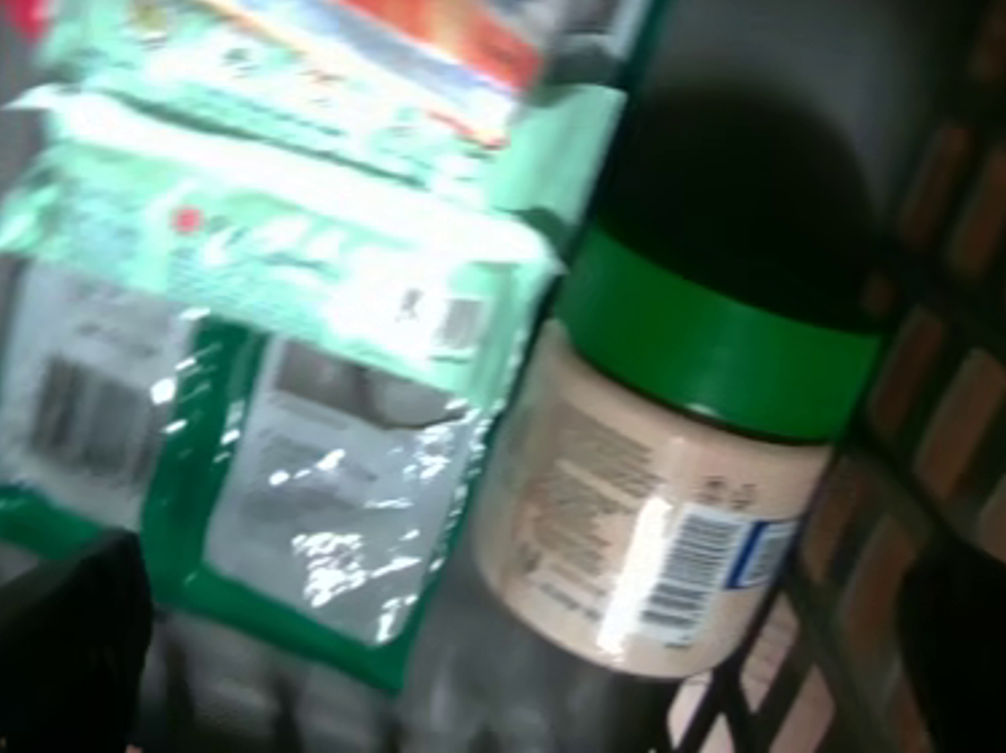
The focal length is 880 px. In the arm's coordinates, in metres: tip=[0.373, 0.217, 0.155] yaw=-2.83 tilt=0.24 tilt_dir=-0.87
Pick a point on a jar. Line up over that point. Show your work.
Jar: at (676, 420)
Where the gripper would land: (554, 335)
Offset right in the image ≈ 0.024 m
Offset up in the image ≈ -0.012 m
Image right, in the arm's axes = (cos(yaw), sin(yaw)) = (cos(-2.83), sin(-2.83)) = (-0.952, -0.307)
Image up, in the arm's axes = (-sin(yaw), cos(yaw)) = (0.307, -0.952)
Move = offset right · image right + offset up · image up = 0.024 · (-0.952, -0.307) + (-0.012) · (0.307, -0.952) = (-0.027, 0.004) m
Goal = tip + move = (0.373, 0.217) + (-0.027, 0.004) = (0.346, 0.221) m
Length of the move = √((-0.027)² + 0.004²) = 0.027 m
Lined up to begin with (within 0.02 m)? 0.027 ≥ 0.02, so no
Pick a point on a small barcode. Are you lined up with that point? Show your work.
Small barcode: at (100, 420)
Where the gripper would land: (554, 335)
Offset right in the image ≈ -0.130 m
Offset up in the image ≈ -0.044 m
Image right, in the arm's axes = (cos(yaw), sin(yaw)) = (cos(-2.83), sin(-2.83)) = (-0.952, -0.307)
Image up, in the arm's axes = (-sin(yaw), cos(yaw)) = (0.307, -0.952)
Move = offset right · image right + offset up · image up = -0.130 · (-0.952, -0.307) + (-0.044) · (0.307, -0.952) = (0.110, 0.082) m
Goal = tip + move = (0.373, 0.217) + (0.110, 0.082) = (0.483, 0.299) m
Length of the move = √(0.110² + 0.082²) = 0.137 m
Lined up (within 0.02 m)? 0.137 ≥ 0.02, so no
